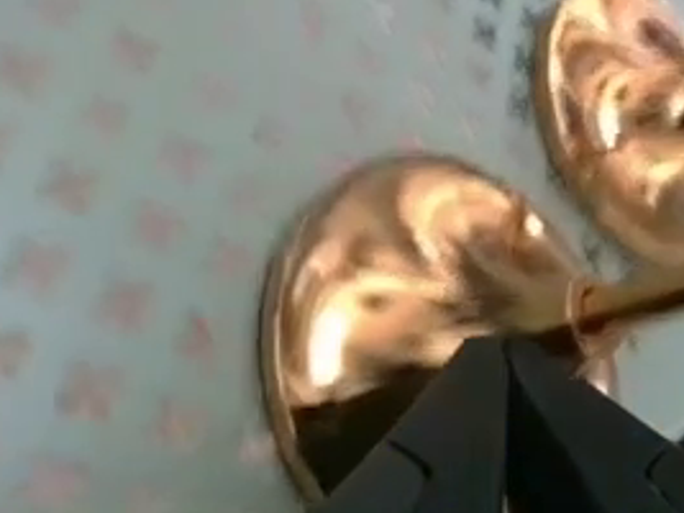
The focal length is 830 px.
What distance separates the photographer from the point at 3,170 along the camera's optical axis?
9.6 centimetres

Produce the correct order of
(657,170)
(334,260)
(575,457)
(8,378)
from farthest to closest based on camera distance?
(657,170)
(334,260)
(8,378)
(575,457)

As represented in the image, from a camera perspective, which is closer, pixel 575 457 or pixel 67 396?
pixel 575 457

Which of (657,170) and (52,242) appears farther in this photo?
(657,170)

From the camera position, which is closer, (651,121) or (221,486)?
(221,486)

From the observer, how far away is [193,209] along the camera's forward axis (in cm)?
10.8

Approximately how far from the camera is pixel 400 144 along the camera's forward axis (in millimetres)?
132

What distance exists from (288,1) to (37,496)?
7.5cm

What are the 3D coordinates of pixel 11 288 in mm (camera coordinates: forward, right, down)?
(93, -35, 3)

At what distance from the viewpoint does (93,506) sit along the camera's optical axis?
9.3 centimetres

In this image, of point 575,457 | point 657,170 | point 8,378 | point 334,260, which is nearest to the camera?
point 575,457

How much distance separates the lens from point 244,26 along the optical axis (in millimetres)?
119

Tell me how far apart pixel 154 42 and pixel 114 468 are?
0.054 meters

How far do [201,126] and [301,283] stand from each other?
25 mm

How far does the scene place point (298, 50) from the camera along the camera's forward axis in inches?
4.89

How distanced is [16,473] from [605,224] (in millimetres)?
107

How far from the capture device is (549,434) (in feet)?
0.250

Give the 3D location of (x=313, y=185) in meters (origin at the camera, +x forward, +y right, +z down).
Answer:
(0.120, -0.004, -0.010)

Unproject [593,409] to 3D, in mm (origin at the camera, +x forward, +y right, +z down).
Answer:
(80, 25, 15)

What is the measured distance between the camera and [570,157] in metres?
0.148

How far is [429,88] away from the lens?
13.8 centimetres

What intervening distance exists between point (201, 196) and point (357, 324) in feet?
0.085
